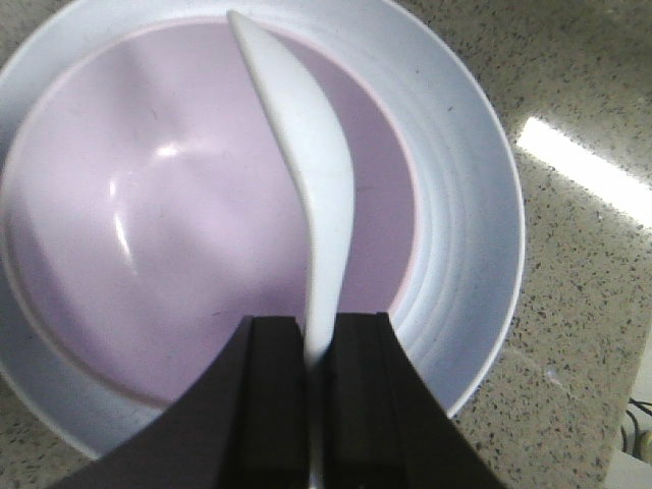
Query: Compute the norm of the vector from pixel 405,32 to pixel 381,348. (in millimetres) Reply in plain English.
Result: I'd say 180 millimetres.
Query: Does pixel 355,84 sit beyond the 400 millimetres mark from the camera? Answer yes or no.
Result: no
Query: the depth at pixel 435,75, in millimetres? Reply in plain English.
Result: 238 millimetres or so.
Query: Tell me how far it is between pixel 435,75 and pixel 355,84. (in millimetres) Reply in plain English.
Result: Roughly 75 millimetres.
Query: Roughly how far is pixel 132,267 from pixel 498,114 in the actual scene, in millimetres? Reply in plain English.
Result: It comes to 199 millimetres.
Query: How much distance separates the camera from pixel 132,267, in millimetres? Reply in plain English.
Result: 195 millimetres, roughly.
Query: What's the depth of pixel 405,32 in this frame, in millimetres? Reply in plain English.
Result: 236 millimetres.
